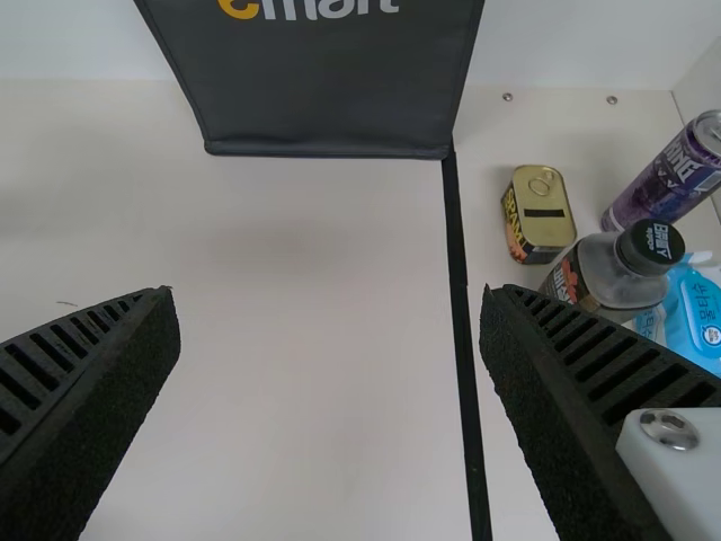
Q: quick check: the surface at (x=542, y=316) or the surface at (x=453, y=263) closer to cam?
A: the surface at (x=542, y=316)
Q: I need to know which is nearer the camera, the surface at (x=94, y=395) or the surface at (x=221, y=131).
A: the surface at (x=94, y=395)
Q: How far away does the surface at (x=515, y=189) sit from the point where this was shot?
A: 47.8 centimeters
